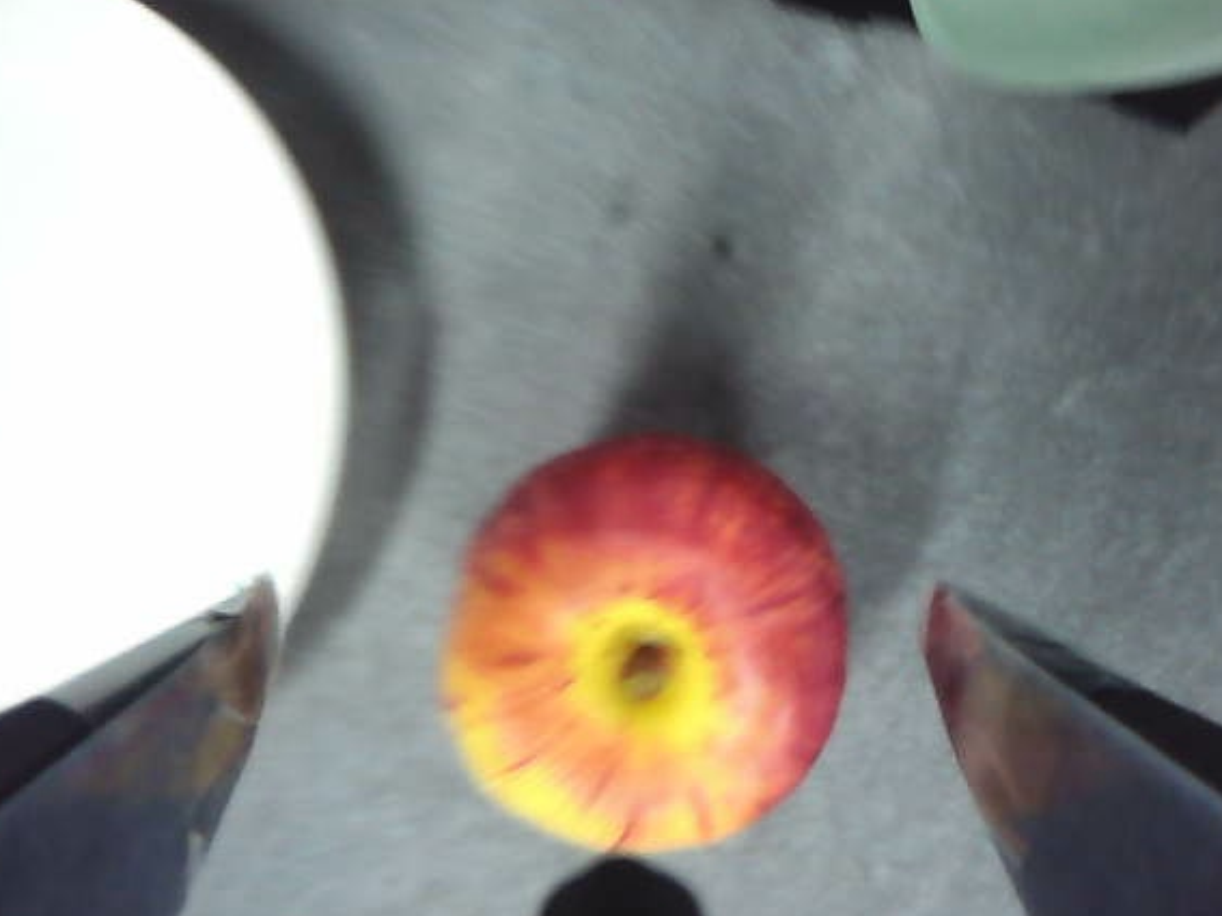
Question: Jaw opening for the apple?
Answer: about 2.5 in

